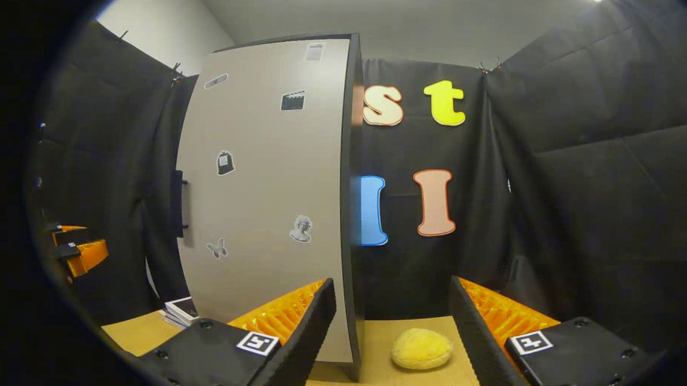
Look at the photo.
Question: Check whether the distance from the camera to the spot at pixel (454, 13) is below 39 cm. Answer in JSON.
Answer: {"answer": false}

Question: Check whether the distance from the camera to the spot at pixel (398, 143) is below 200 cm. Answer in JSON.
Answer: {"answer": true}

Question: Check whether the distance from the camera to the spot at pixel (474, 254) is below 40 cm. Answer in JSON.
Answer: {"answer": false}

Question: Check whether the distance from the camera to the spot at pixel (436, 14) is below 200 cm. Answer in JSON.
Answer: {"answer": true}

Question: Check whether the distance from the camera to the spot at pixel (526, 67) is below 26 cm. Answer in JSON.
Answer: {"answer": false}

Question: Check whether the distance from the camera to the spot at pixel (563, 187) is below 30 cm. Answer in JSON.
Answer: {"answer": false}

